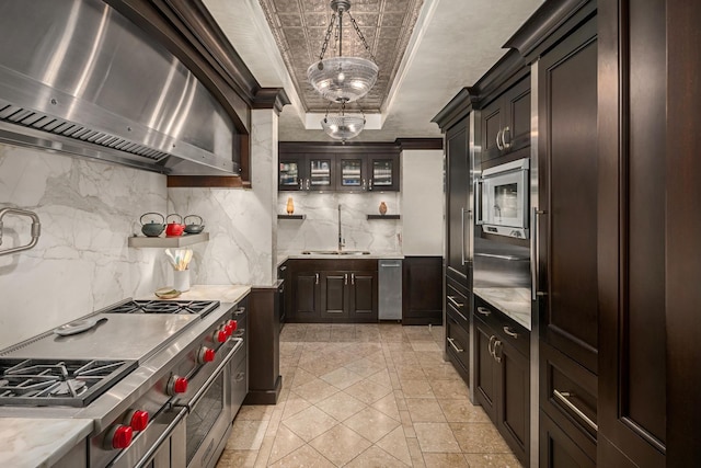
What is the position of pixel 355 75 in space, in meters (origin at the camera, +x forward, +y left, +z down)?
(2.16, -0.03, -0.89)

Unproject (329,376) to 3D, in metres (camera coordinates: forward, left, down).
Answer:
(3.67, 0.20, 1.36)

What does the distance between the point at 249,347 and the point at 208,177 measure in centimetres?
142

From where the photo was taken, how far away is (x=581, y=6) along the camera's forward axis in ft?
5.30

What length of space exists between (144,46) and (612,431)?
2.20 m

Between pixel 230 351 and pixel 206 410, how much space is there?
1.44ft

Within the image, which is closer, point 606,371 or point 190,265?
point 606,371

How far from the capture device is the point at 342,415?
293 cm

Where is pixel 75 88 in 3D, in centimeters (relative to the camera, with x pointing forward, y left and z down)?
(128, 92, -48)

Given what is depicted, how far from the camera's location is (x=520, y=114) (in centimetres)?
238

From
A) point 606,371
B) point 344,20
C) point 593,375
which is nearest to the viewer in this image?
point 606,371

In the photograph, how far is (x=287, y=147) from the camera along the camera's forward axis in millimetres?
5738

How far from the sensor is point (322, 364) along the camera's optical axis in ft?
13.0

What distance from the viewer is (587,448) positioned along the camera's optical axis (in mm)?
1561

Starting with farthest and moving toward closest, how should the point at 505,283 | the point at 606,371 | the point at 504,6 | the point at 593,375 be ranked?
the point at 505,283
the point at 504,6
the point at 593,375
the point at 606,371

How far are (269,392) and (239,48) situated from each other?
2552 millimetres

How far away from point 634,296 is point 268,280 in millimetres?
2640

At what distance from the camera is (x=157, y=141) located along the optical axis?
178cm

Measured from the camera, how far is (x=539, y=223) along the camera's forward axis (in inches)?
78.8

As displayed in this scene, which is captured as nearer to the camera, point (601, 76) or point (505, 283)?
point (601, 76)

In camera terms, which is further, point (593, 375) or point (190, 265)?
point (190, 265)

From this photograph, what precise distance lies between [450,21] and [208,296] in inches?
92.0

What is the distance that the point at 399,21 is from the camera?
8.66ft
